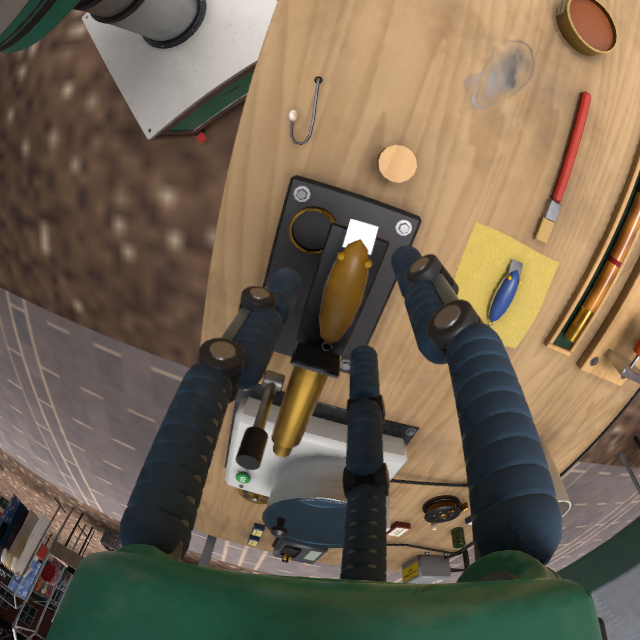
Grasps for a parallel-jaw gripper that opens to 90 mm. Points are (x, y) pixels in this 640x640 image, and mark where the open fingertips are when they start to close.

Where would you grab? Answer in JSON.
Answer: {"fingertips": [[488, 283], [516, 296]]}

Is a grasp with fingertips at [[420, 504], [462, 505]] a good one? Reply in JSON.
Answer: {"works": true}

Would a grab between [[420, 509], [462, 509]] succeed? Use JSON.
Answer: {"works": true}

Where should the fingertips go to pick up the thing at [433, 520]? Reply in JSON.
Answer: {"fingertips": [[418, 514], [464, 505]]}

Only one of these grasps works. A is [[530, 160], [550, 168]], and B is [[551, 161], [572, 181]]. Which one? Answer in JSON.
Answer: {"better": "B", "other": "misses"}

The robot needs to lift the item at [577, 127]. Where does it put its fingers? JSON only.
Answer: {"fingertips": [[553, 158], [575, 171]]}

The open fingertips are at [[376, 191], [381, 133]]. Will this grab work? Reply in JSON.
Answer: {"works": false, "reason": "blocked"}

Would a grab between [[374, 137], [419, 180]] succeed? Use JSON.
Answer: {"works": true}

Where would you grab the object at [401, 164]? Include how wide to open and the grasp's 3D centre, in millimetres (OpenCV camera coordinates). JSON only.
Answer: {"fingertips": [[349, 150], [436, 165]], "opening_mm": 79, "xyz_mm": [66, -145, 269]}

